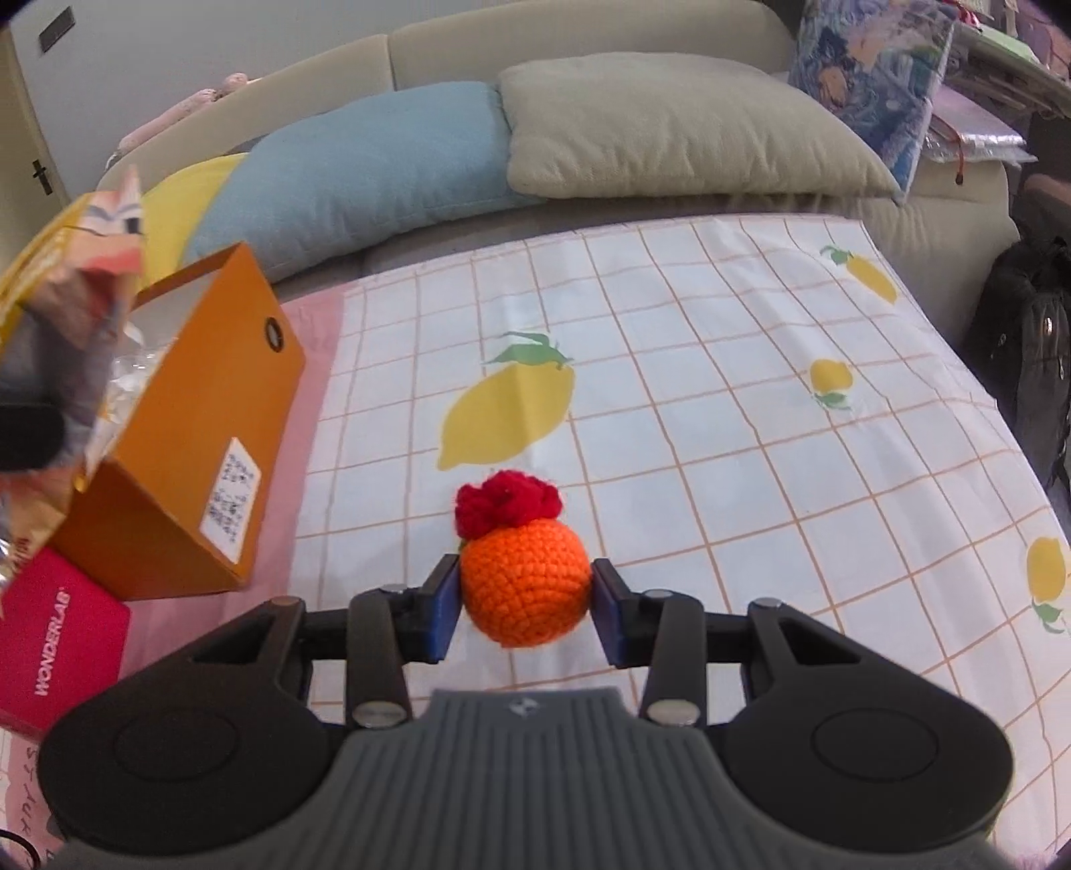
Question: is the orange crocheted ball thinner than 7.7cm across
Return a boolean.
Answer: True

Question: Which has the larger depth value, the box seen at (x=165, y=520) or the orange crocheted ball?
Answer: box

